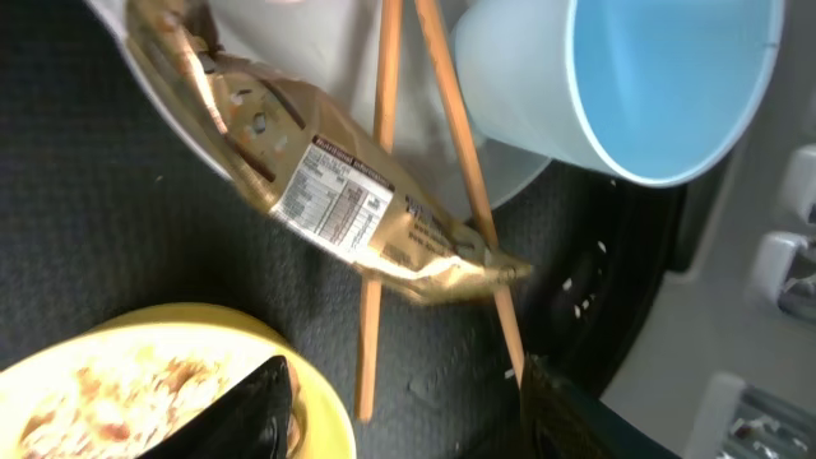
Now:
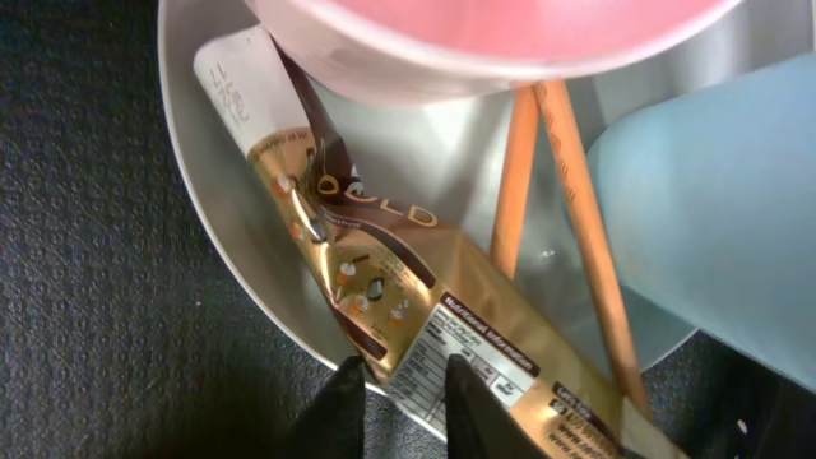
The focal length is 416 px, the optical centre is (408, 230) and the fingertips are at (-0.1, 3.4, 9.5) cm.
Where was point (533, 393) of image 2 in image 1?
[394, 203]
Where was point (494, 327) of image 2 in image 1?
[357, 157]
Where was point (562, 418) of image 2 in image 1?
[416, 219]
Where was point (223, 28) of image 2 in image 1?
out of view
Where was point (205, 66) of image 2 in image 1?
out of view
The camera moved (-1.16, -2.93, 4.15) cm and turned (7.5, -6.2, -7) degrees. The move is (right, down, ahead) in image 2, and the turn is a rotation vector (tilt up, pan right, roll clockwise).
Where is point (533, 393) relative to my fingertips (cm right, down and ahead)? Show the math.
Match in image 1: (394, 203)
Lens distortion: small
With the camera's turn undone = (394, 203) rotated by (-7.5, 6.2, 7) degrees = (439, 259)
Disparity in y = 259 - 393 = -134 px
Pixels from centre = 259 - 230 = 29 px
Depth = (focal length × move down - pixels from centre × move ahead) / disparity = (416 × (-2.93) - 29 × 4.15) / (-134) = (-1218.88 - 120.35) / (-134) = -1339.23 / (-134) = 10.0 cm
Right of the camera = (x - centre x) × depth / focal length = (533 - 408) × 10.0 / 416 = 3.0 cm
Down from the camera = (y - centre y) × depth / focal length = (393 - 230) × 10.0 / 416 = 3.9 cm
From the fingertips = (right, down, depth) - fingertips = (3.0, 3.9, 10.0) - (-0.1, 3.4, 9.5) = (3.1, 0.5, 0.5) cm
If I closed now, would that point be between the fingertips? maybe
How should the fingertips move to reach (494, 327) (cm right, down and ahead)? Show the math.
Match in image 1: (357, 157)
Lens distortion: small
With the camera's turn undone = (357, 157) rotated by (-7.5, 6.2, 7) degrees = (408, 210)
Disparity in y = 210 - 327 = -117 px
Pixels from centre = 210 - 230 = -20 px
Depth = (focal length × move down - pixels from centre × move ahead) / disparity = (416 × (-2.93) - (-20) × 4.15) / (-117) = (-1218.88 - (-83)) / (-117) = -1135.88 / (-117) = 9.7 cm
Right of the camera = (x - centre x) × depth / focal length = (494 - 408) × 9.7 / 416 = 2.0 cm
Down from the camera = (y - centre y) × depth / focal length = (327 - 230) × 9.7 / 416 = 2.3 cm
From the fingertips = (right, down, depth) - fingertips = (2.0, 2.3, 9.7) - (-0.1, 3.4, 9.5) = (2.1, -1.1, 0.2) cm
If I closed now, would that point be between the fingertips? maybe
